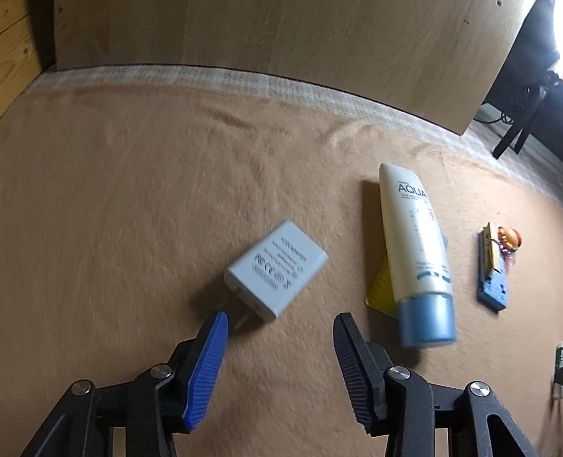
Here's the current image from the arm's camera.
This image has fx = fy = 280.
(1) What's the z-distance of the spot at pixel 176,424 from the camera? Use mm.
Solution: Approximately 61 mm.
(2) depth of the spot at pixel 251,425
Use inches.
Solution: Maybe 4.7 in.
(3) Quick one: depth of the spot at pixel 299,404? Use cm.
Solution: The camera is 13.1 cm from the spot at pixel 299,404.
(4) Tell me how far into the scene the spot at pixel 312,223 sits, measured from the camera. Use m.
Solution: Depth: 0.191 m.
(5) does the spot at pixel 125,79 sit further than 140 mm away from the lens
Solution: yes
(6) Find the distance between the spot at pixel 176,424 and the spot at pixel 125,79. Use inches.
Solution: Best guess: 12.0 in.
